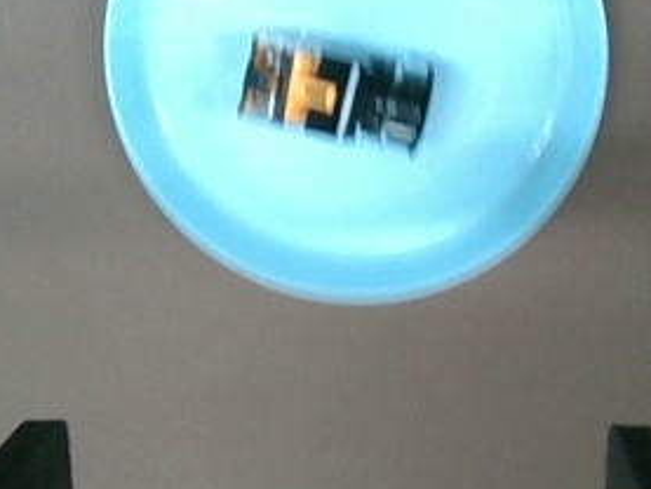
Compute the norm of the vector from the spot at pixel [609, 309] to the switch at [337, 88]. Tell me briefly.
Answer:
Around 15.0 centimeters, point to point.
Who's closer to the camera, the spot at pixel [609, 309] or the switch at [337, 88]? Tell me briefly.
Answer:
The switch at [337, 88], by the look of it.
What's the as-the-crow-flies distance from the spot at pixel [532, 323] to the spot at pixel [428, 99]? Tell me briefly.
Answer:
It comes to 11.2 centimeters.
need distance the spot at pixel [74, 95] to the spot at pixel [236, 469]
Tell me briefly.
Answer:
That's roughly 17.6 centimeters.
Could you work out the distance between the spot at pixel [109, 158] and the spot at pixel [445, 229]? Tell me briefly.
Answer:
Roughly 13.8 centimeters in a straight line.
